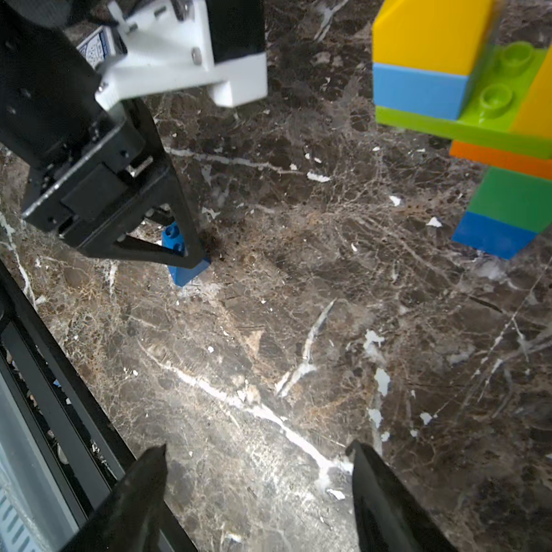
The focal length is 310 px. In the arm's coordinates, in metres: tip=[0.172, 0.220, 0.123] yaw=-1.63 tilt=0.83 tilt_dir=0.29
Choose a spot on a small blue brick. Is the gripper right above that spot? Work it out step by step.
Small blue brick: at (482, 232)
Spot straight below the gripper: (317, 423)
Gap right in the picture: about 0.099 m
Gap up in the picture: about 0.097 m
Picture right, in the arm's axes = (cos(yaw), sin(yaw)) = (cos(-1.63), sin(-1.63)) = (-0.059, -0.998)
Picture up, in the arm's axes = (-sin(yaw), cos(yaw)) = (0.998, -0.059)
Move = gap right * picture right + gap up * picture up = 0.099 * (-0.059, -0.998) + 0.097 * (0.998, -0.059) = (0.091, -0.105) m
New position = tip + move = (0.172, 0.220) + (0.091, -0.105) = (0.263, 0.115) m
Distance to move = sqrt(0.091^2 + (-0.105)^2) = 0.139 m
Lined up (within 0.02 m)? 0.139 >= 0.02, so no
